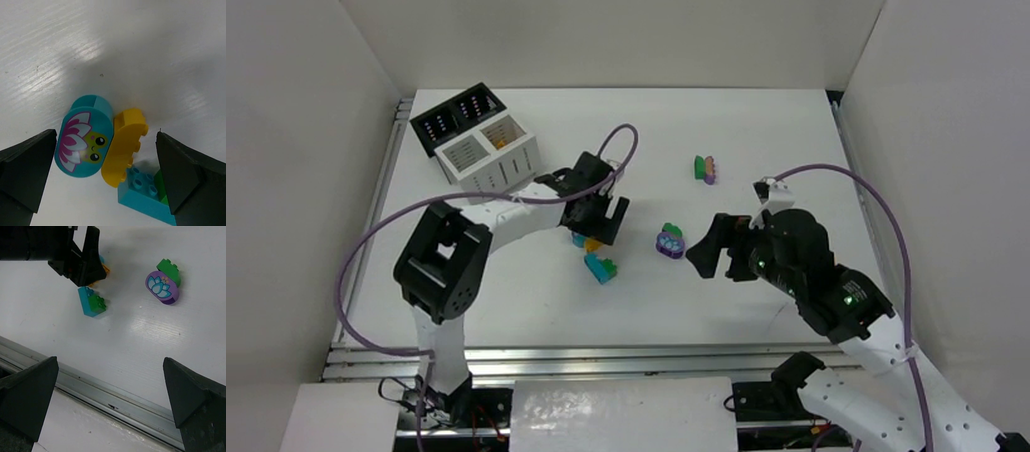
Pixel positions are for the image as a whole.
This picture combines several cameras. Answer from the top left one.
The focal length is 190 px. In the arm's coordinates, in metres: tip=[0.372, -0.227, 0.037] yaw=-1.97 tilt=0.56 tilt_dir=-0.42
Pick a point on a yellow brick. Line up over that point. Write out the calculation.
Yellow brick: at (124, 146)
Where the gripper would land: (104, 135)
Gap right in the image ≈ 0.015 m
Gap up in the image ≈ -0.004 m
Image right, in the arm's axes = (cos(yaw), sin(yaw)) = (cos(-1.97), sin(-1.97)) = (-0.389, -0.921)
Image up, in the arm's axes = (-sin(yaw), cos(yaw)) = (0.921, -0.389)
Move = gap right * image right + gap up * image up = 0.015 * (-0.389, -0.921) + (-0.004) * (0.921, -0.389) = (-0.010, -0.012) m
Goal = tip + move = (0.372, -0.227) + (-0.010, -0.012) = (0.362, -0.239) m
Distance to move = sqrt((-0.010)^2 + (-0.012)^2) = 0.016 m
Lined up to begin with (within 0.02 m)? 0.016 < 0.02, so yes
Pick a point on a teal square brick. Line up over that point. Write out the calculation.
Teal square brick: at (148, 190)
Where the gripper would land: (104, 135)
Gap right in the image ≈ 0.038 m
Gap up in the image ≈ -0.054 m
Image right, in the arm's axes = (cos(yaw), sin(yaw)) = (cos(-1.97), sin(-1.97)) = (-0.389, -0.921)
Image up, in the arm's axes = (-sin(yaw), cos(yaw)) = (0.921, -0.389)
Move = gap right * image right + gap up * image up = 0.038 * (-0.389, -0.921) + (-0.054) * (0.921, -0.389) = (-0.065, -0.014) m
Goal = tip + move = (0.372, -0.227) + (-0.065, -0.014) = (0.307, -0.241) m
Distance to move = sqrt((-0.065)^2 + (-0.014)^2) = 0.066 m
Lined up to begin with (within 0.02 m)? 0.066 >= 0.02, so no
